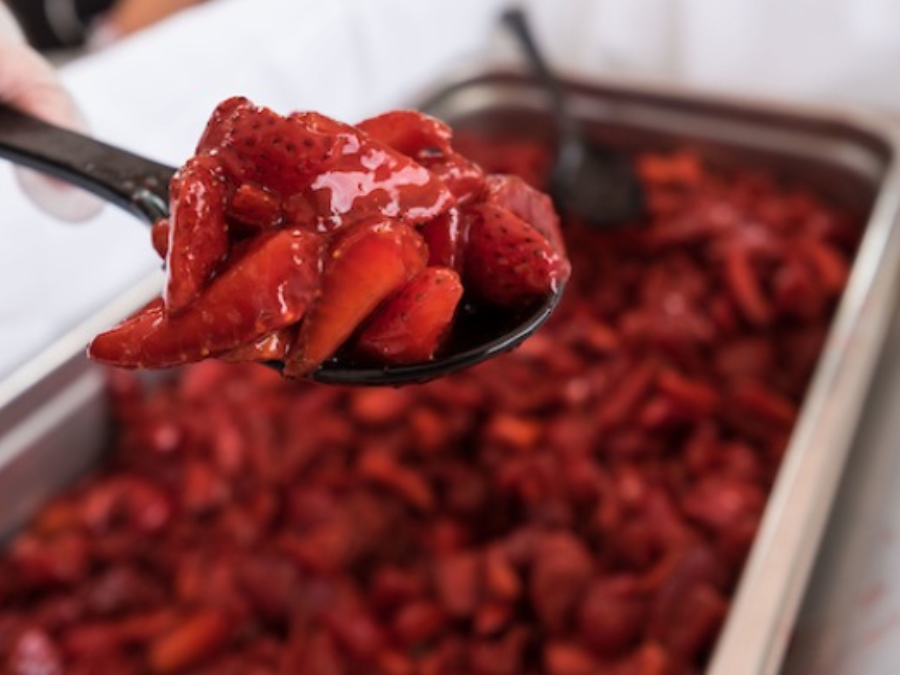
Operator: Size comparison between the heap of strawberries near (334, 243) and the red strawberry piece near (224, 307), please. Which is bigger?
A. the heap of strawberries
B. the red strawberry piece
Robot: A
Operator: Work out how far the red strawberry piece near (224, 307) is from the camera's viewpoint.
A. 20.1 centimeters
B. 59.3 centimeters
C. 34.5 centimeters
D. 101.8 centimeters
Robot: A
